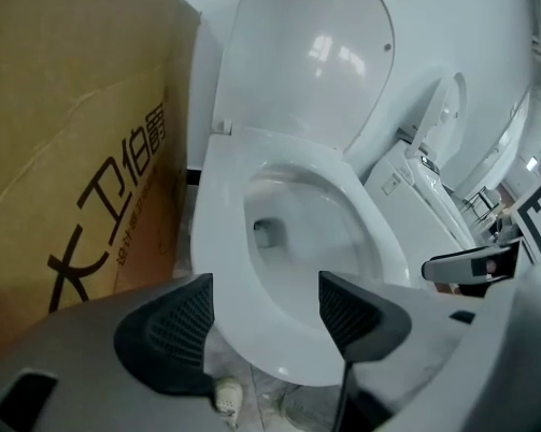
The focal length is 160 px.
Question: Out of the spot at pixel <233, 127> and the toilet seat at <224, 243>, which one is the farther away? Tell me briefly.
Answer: The spot at pixel <233, 127>, I'd say.

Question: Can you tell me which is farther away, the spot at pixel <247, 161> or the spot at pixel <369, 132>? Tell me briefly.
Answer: That would be the spot at pixel <369, 132>.

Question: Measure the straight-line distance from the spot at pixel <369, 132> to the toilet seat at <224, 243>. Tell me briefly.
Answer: Straight line: 32.7 inches.

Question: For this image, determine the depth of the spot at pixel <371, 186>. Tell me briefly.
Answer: The camera is 31.4 inches from the spot at pixel <371, 186>.

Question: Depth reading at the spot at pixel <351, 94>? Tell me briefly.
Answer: That's 11.0 inches.

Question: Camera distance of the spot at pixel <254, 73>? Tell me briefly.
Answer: About 8.9 inches.

